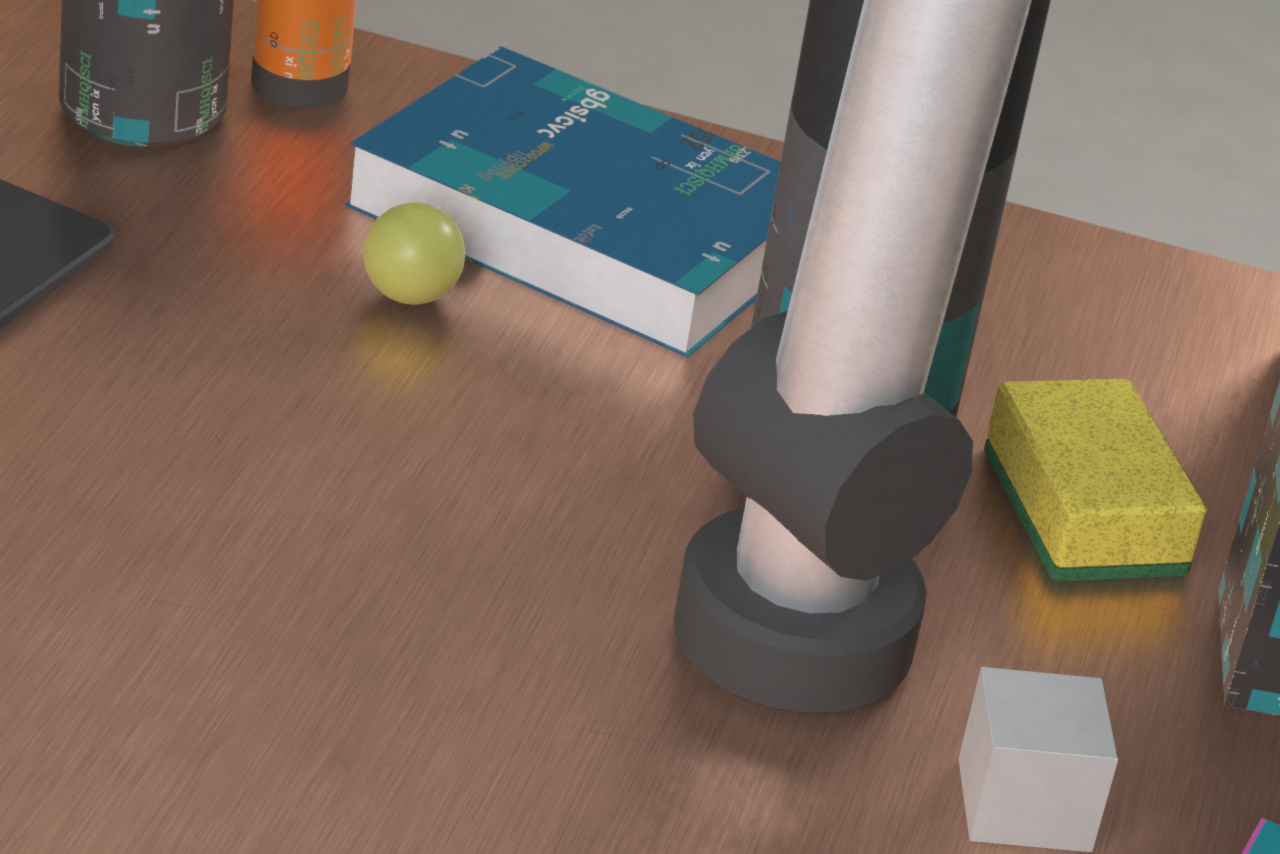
Input: How far apart, point to point, are the ball at pixel (414, 253) and the spot at pixel (713, 664)? [m]
Output: about 0.26 m
Input: Does the sponge at pixel (1094, 480) fall at a range of less than 3 m from the camera? Yes or no?
Output: yes
Input: I'd like the distance from the camera to the book at pixel (581, 195). [m]
Output: about 1.41 m
